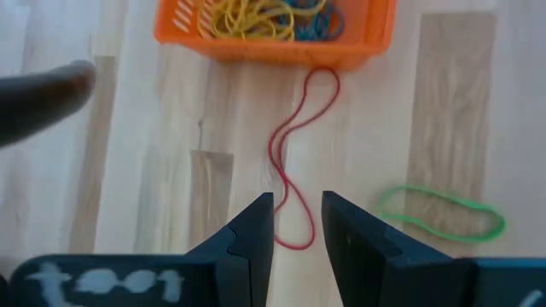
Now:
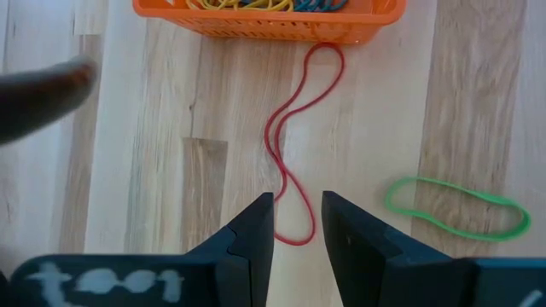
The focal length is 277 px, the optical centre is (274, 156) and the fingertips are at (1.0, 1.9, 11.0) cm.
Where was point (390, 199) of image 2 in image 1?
[383, 206]
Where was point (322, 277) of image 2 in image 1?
[322, 280]
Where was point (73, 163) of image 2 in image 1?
[85, 176]
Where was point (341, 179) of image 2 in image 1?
[338, 188]
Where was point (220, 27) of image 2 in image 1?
[229, 53]
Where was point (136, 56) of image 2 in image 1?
[148, 77]
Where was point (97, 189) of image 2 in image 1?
[108, 199]
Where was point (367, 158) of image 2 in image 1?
[361, 169]
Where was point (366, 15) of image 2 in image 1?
[358, 44]
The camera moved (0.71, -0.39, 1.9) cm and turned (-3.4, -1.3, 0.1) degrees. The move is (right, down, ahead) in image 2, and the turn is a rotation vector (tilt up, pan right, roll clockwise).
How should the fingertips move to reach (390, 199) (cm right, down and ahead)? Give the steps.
In image 1: (383, 206)
Lens distortion: small
Without the rotation = (383, 206) rotated by (3.4, 1.3, -0.1) degrees = (389, 189)
Shift in y = 189 − 199 = -10 px
Pixels from centre = 189 − 156 = 33 px
Depth = (focal length × move down − pixels from centre × move ahead) / shift = (277 × (-0.39) − 33 × 1.9) / (-10) = (-108.03 − 62.7) / (-10) = -170.73 / (-10) = 17.1 cm
Right of the camera = (x − centre x) × depth / focal length = (390 − 274) × 17.1 / 277 = 7.2 cm
Down from the camera = (y − centre y) × depth / focal length = (199 − 156) × 17.1 / 277 = 2.7 cm
From the fingertips = (right, down, depth) − fingertips = (7.2, 2.7, 17.1) − (1.0, 1.9, 11.0) = (6.2, 0.8, 6.1) cm
Is that point where the fingertips would close? no
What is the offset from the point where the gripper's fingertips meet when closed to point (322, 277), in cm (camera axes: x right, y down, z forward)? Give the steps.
In image 1: (322, 280)
Lens distortion: small
Without the rotation = (322, 280) rotated by (3.4, 1.3, -0.1) degrees = (327, 261)
Shift in y = 261 − 277 = -16 px
Pixels from centre = 261 − 156 = 105 px
Depth = (focal length × move down − pixels from centre × move ahead) / shift = (277 × (-0.39) − 105 × 1.9) / (-16) = (-108.03 − 199.5) / (-16) = -307.53 / (-16) = 19.2 cm
Right of the camera = (x − centre x) × depth / focal length = (322 − 274) × 19.2 / 277 = 3.3 cm
Down from the camera = (y − centre y) × depth / focal length = (277 − 156) × 19.2 / 277 = 8.4 cm
From the fingertips = (right, down, depth) − fingertips = (3.3, 8.4, 19.2) − (1.0, 1.9, 11.0) = (2.3, 6.5, 8.2) cm
Is that point where the fingertips would close? no
